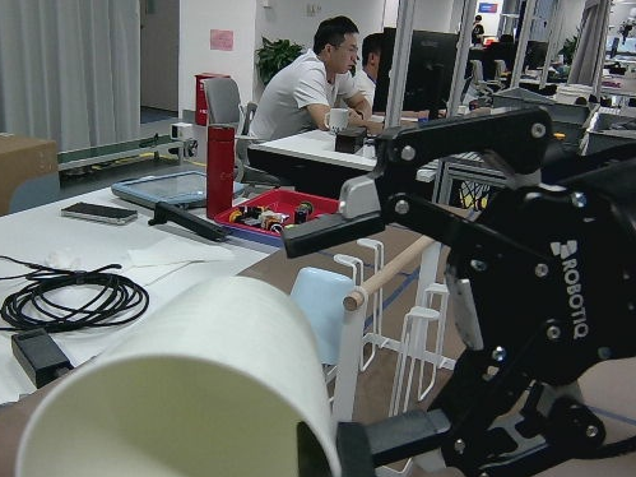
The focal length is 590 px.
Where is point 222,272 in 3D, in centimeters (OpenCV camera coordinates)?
(-18.5, 6.5, 113.8)

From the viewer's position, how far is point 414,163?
199mm

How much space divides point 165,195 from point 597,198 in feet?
4.388

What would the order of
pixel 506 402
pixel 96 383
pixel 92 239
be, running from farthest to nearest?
pixel 92 239 → pixel 506 402 → pixel 96 383

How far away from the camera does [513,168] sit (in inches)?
8.08

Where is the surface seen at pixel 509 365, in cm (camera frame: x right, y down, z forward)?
(7.0, 4.7, 21.9)

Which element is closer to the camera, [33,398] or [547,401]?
[547,401]

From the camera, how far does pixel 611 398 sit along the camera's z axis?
72.1 cm

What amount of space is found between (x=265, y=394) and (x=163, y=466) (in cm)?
3.9

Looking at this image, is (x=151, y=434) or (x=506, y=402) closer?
(x=151, y=434)

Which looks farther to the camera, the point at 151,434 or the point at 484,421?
the point at 484,421

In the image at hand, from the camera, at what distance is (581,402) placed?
0.755ft

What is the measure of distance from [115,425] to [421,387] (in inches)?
21.73

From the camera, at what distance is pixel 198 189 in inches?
59.77

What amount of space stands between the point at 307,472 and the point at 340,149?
2125mm

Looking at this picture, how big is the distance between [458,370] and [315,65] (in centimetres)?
267.7

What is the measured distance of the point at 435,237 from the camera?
0.205 m

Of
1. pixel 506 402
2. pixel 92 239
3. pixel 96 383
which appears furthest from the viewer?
pixel 92 239

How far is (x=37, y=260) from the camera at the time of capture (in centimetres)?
110.9

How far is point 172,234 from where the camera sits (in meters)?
1.303

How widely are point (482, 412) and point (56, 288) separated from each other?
0.926 metres

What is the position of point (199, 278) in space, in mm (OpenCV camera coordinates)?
(-222, 75, 1099)

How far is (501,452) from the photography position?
0.757ft
